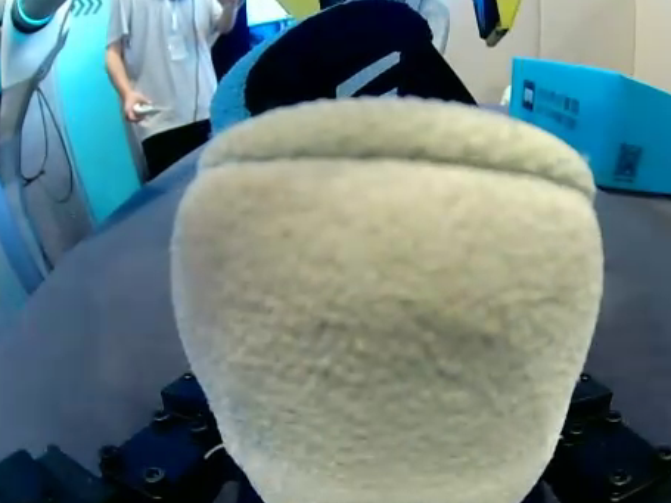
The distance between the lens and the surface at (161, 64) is 837 millimetres.
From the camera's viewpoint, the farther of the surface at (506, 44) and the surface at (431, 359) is the surface at (506, 44).
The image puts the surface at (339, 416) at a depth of 41 millimetres.
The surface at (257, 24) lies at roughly 1421 millimetres from the camera.
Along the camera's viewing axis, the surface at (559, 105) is 325 millimetres out.
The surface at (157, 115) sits 907 millimetres from the camera.
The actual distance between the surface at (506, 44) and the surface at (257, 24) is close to 1490 millimetres.
